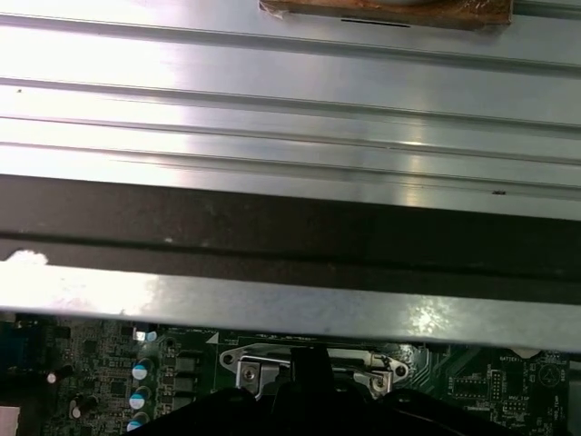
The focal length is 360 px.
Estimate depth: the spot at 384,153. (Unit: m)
About 0.232 m.
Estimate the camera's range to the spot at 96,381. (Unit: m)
About 0.192 m.
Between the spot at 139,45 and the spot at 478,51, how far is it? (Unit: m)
About 0.218 m.
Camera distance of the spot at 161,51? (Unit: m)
About 0.227 m.
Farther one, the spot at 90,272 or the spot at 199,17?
The spot at 199,17.
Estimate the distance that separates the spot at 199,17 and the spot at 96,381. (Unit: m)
About 0.223 m.
